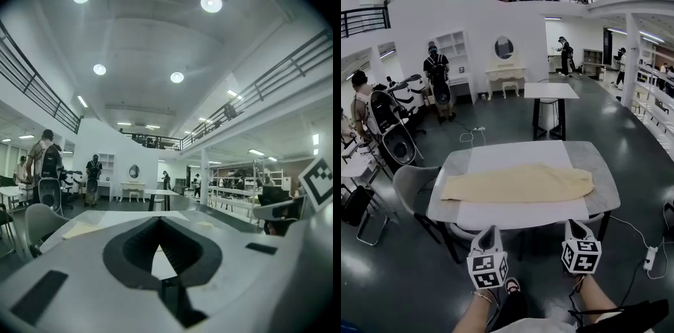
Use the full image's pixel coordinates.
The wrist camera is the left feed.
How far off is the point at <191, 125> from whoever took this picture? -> Around 7.75 m.
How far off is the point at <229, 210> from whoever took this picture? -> Around 3.47 m.
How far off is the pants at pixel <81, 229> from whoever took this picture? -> Around 0.41 m.
